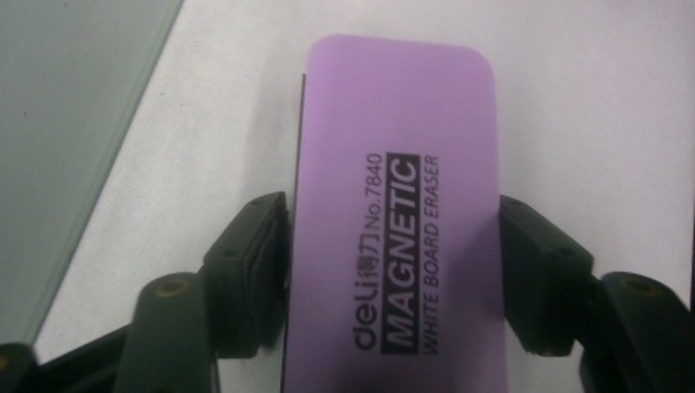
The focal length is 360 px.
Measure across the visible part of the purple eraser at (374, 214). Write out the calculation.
Actual size ≈ 4.4 cm
Opposite edges: (295, 214), (495, 214)
Size in pixels = 495 − 295 = 200 px
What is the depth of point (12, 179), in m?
0.09
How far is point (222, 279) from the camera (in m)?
0.06
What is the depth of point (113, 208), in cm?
10.5
